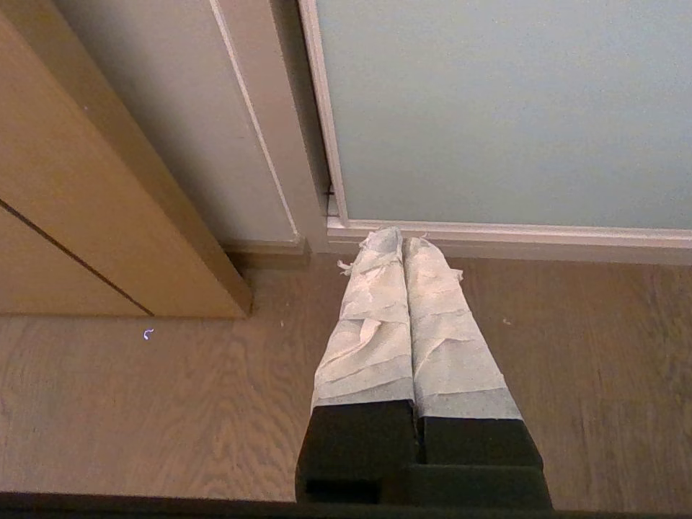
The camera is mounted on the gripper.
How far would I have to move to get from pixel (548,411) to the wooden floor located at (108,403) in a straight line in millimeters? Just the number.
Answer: 636
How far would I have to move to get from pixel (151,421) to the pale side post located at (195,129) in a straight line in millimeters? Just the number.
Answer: 427
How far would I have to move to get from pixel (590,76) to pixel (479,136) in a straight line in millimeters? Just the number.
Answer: 124
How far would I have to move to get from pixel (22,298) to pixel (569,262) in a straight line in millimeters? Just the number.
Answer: 840
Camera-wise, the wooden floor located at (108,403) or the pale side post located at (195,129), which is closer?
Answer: pale side post
